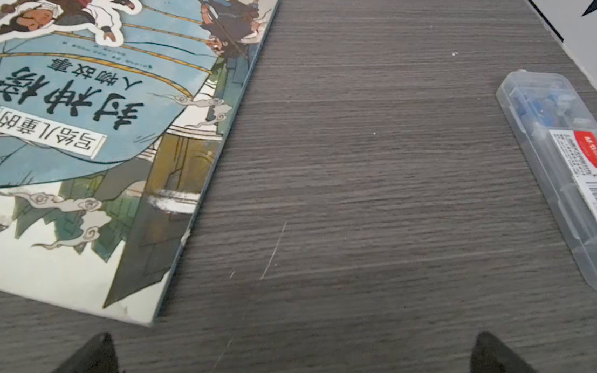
What depth would a depth sensor at the camera report for the picture book at pixel <69, 108>? Round it. About 19 centimetres
What depth would a depth sensor at the camera report for the spot at pixel <192, 336>? Round it. About 15 centimetres
What depth would a depth sensor at the camera report for the spot at pixel <241, 304>? Round it. About 16 centimetres
